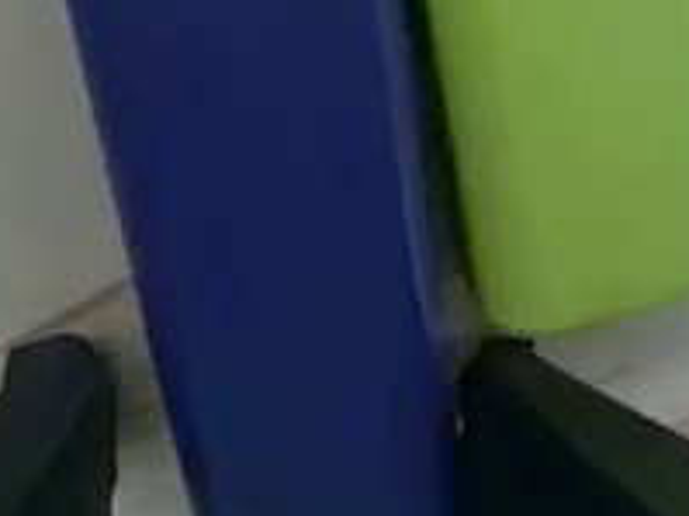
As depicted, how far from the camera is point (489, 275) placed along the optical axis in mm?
94

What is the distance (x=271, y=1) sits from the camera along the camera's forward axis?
0.08 m

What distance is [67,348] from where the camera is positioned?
3.88 inches

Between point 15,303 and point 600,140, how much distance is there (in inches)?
2.06

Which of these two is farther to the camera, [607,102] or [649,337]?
[649,337]

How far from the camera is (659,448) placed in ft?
0.28

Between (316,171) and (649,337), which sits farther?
(649,337)

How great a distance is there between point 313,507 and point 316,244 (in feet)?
0.08

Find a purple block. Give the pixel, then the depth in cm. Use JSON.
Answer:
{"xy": [247, 178], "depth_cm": 8.4}

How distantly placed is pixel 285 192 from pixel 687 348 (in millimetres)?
50

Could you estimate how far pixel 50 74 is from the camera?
0.300ft

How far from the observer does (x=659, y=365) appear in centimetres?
11.7

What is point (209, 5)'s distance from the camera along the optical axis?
0.08 metres

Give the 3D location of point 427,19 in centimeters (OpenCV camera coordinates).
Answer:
(0.6, -1.8, 8.7)

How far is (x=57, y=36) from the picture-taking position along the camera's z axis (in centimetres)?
9.0

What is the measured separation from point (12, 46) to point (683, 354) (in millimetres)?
71

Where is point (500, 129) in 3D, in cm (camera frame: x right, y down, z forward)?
(1.1, -1.0, 8.7)
